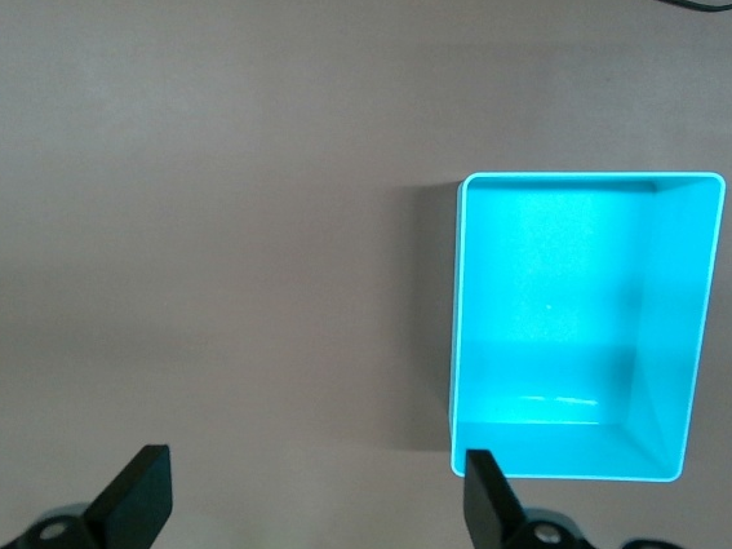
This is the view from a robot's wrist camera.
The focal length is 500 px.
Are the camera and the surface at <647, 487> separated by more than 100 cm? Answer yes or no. no
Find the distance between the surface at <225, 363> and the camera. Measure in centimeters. 58.5 cm from the camera.
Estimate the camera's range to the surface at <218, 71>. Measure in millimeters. Maybe 517 mm.
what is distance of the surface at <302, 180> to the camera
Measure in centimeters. It's roughly 53.7 cm from the lens.
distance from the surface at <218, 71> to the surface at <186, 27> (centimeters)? Estimated: 5.4 cm.
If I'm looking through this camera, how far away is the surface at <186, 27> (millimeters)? Roughly 509 mm.
